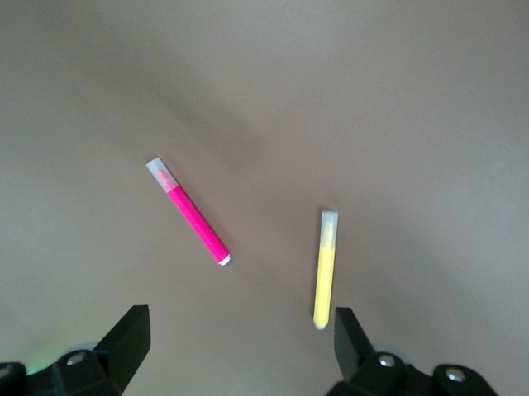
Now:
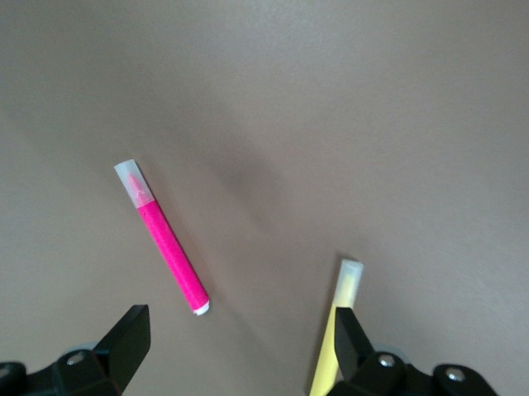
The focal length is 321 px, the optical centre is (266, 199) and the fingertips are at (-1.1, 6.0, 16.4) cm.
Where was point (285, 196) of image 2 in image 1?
[275, 168]
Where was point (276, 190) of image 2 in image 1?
[268, 163]
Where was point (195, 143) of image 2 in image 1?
[202, 138]
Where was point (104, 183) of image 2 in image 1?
[140, 178]
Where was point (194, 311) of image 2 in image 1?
[219, 263]
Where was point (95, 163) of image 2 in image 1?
[130, 164]
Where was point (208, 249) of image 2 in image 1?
[223, 216]
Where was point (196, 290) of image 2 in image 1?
[218, 248]
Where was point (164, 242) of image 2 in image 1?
[190, 215]
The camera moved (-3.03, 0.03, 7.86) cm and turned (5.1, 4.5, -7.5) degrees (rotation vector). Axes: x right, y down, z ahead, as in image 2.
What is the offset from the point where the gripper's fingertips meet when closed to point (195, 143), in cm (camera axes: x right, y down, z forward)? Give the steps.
In image 1: (202, 138)
Lens distortion: small
Corrected for the turn = (202, 138) rotated by (-5.1, -4.5, 7.5) degrees = (183, 157)
Shift in y = 157 − 143 = 14 px
Pixels from centre = 157 − 199 = -42 px
Depth = (focal length × move down − pixels from centre × move ahead) ÷ shift = (321 × 0.03 − (-42) × 7.86) ÷ 14 = (9.63 − (-330.12)) ÷ 14 = 339.75 ÷ 14 = 24.3 cm
Right of the camera = (x − centre x) × depth ÷ focal length = (195 − 266) × 24.3 ÷ 321 = -5.4 cm
Down from the camera = (y − centre y) × depth ÷ focal length = (143 − 199) × 24.3 ÷ 321 = -4.2 cm
Offset = (right, down, depth) − fingertips = (-5.4, -4.2, 24.3) − (-1.1, 6.0, 16.4) = (-4.3, -10.2, 7.9) cm
Would closing now pinch that exact spot? no
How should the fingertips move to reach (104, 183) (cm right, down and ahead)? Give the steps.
In image 1: (140, 178)
Lens distortion: small
Corrected for the turn = (140, 178) rotated by (-5.1, -4.5, 7.5) degrees = (113, 188)
Shift in x = 113 − 104 = 9 px, too small to triangulate
Depth ≈ 25.1 cm
Right of the camera = (x − centre x) × depth ÷ focal length = (104 − 266) × 25.1 ÷ 321 = -12.7 cm
Down from the camera = (y − centre y) × depth ÷ focal length = (183 − 199) × 25.1 ÷ 321 = -1.3 cm
Offset = (right, down, depth) − fingertips = (-12.7, -1.3, 25.1) − (-1.1, 6.0, 16.4) = (-11.6, -7.3, 8.7) cm
Would closing now pinch that exact spot? no
